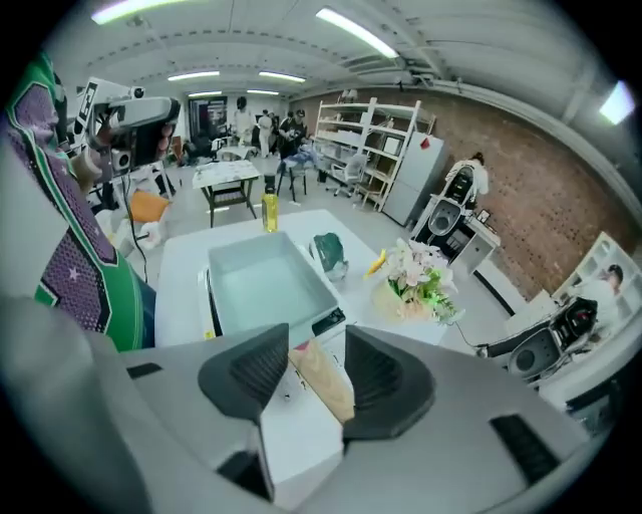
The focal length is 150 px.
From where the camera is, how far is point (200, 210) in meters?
2.182

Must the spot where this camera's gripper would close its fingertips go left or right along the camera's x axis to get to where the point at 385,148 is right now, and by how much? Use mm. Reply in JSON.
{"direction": "right", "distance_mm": 1312}

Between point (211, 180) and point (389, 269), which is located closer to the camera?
point (389, 269)

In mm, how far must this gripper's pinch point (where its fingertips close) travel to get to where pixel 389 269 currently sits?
306

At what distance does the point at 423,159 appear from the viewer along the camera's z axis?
189.8 cm

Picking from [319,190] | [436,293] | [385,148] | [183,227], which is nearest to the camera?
[436,293]

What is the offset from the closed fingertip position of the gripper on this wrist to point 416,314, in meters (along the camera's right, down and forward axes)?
(0.237, 0.091, 0.190)

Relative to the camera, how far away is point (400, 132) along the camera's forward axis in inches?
79.82

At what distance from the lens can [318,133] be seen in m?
4.027

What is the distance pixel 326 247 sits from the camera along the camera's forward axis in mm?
448

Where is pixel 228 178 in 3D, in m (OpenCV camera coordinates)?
(-0.880, -0.738, 1.299)

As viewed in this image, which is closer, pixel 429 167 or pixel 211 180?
pixel 211 180

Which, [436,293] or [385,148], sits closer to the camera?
[436,293]

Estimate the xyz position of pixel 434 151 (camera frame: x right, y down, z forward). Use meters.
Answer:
(1.797, -1.539, 1.702)

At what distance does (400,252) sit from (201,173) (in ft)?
6.038

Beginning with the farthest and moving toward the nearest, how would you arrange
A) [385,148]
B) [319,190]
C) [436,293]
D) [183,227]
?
[319,190], [385,148], [183,227], [436,293]

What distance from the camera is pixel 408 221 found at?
8.543 ft

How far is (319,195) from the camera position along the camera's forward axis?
10.166 ft

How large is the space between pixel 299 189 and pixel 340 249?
122.83 inches

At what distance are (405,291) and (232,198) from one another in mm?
2062

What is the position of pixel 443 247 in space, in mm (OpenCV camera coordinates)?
(2370, -89, 2341)

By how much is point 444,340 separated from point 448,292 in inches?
60.69

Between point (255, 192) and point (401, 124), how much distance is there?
136.55 inches

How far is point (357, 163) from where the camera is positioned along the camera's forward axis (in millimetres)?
2800

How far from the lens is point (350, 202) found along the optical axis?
120.84 inches

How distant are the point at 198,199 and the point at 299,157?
2.107 m

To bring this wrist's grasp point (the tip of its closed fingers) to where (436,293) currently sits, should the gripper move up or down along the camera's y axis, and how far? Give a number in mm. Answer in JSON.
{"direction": "down", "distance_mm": 40}
